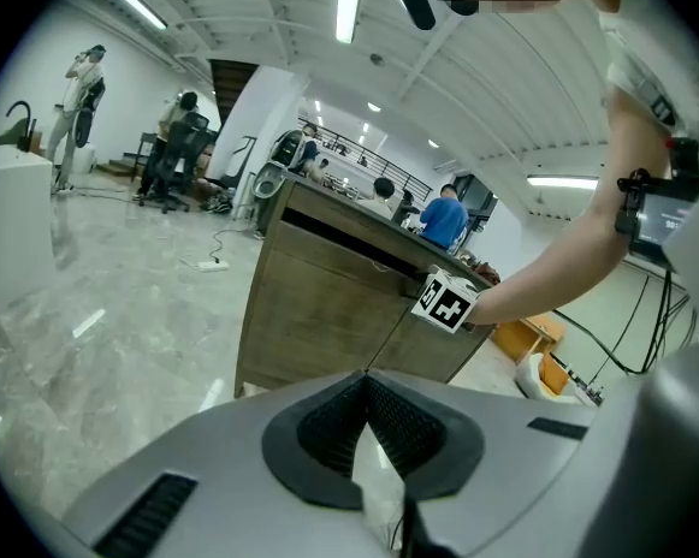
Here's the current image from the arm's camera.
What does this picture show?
A fisheye view from a gripper shows a bright indoor workspace with a wooden cabinet, a shiny floor, an outstretched arm and several people in the background.
I'd like the distance from the camera to the cabinet @ 325,313.
~44.9 centimeters
I'd like to know which is nearer the camera: point 432,288 or point 229,236.
point 432,288
Point 433,220 or point 231,292: which one is farther away from the camera?
point 433,220
What's the distance to point 221,160 from the camera position?
~261.1 centimeters
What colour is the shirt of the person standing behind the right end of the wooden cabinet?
The shirt is blue.
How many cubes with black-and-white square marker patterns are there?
There is one cube with marker patterns.
